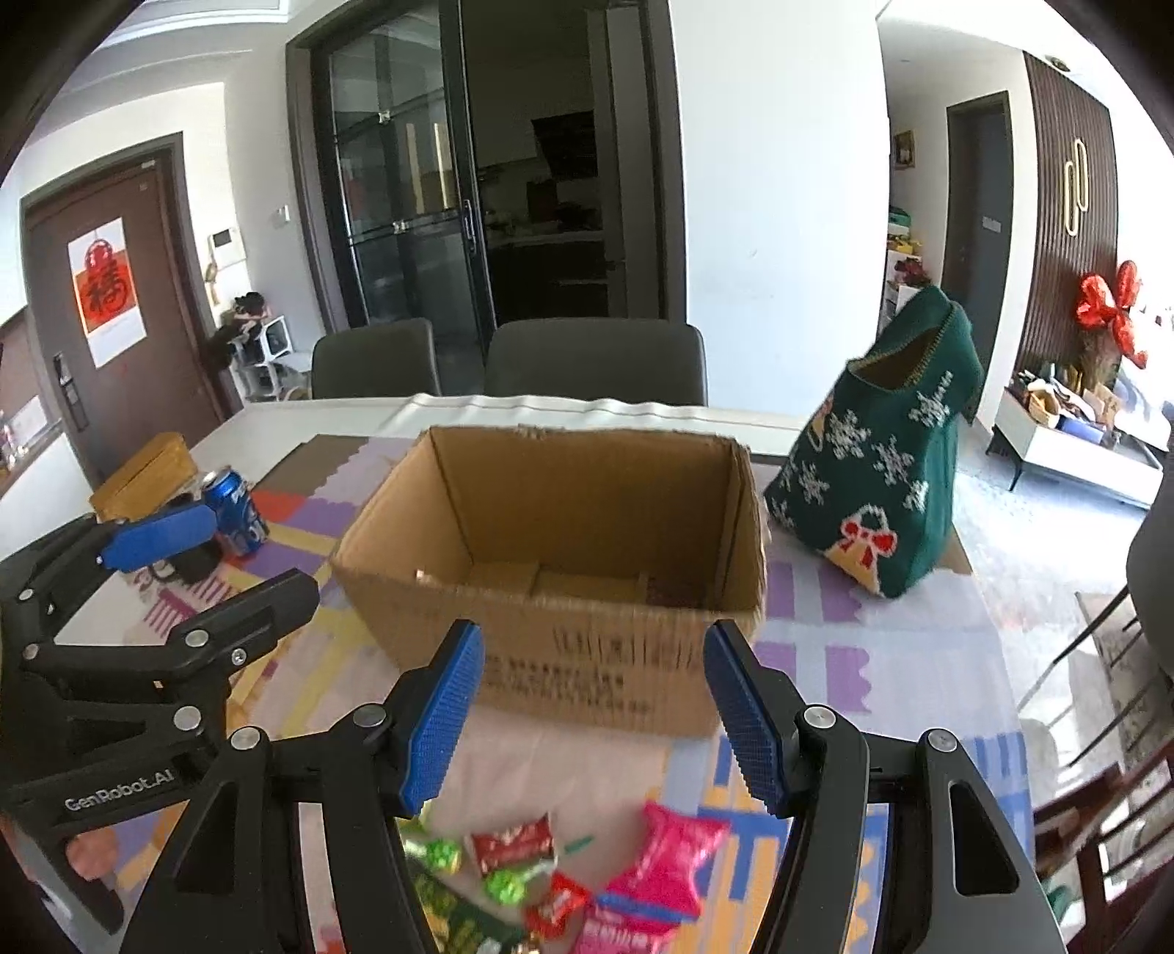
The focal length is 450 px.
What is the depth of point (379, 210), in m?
1.398
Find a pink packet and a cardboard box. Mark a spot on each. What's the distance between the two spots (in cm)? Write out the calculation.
Pink packet: pixel (662, 879), depth ≈ 18.2 cm
Cardboard box: pixel (593, 555), depth ≈ 37.7 cm
Offset across the image ≈ 16.7 cm
Depth offset = 37.7 − 18.2 = 19.5 cm
Total distance = √(offset across the image² + depth offset²) = √(16.7² + 19.5²) = 25.7 cm
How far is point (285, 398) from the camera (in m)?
1.662
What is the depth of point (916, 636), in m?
0.308
